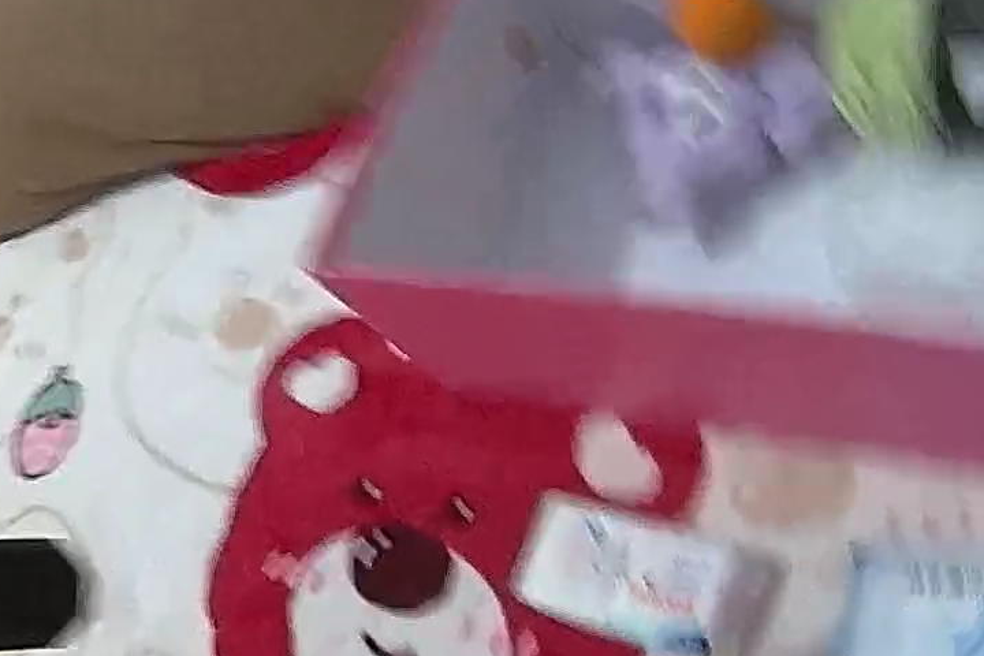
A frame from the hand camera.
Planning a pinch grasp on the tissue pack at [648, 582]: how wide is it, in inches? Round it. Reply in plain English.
To fit around the tissue pack at [648, 582], the fingers should spread 2 in.
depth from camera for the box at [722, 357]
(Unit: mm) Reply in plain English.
In this image, the depth of the box at [722, 357] is roughly 321 mm.
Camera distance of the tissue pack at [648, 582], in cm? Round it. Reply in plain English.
From the lens, the tissue pack at [648, 582] is about 37 cm away.
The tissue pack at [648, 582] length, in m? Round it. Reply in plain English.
Taking its longest dimension, the tissue pack at [648, 582] measures about 0.10 m.
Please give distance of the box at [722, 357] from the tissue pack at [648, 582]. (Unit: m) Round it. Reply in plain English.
The box at [722, 357] and the tissue pack at [648, 582] are 0.09 m apart.
